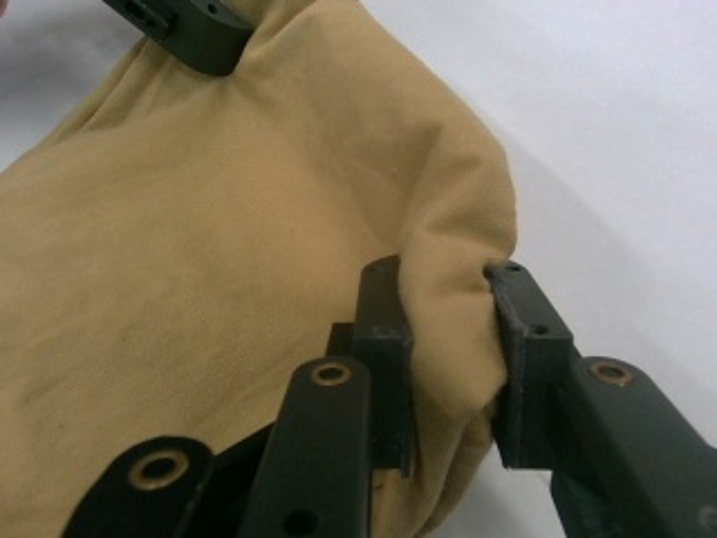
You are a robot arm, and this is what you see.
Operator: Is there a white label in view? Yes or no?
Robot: No.
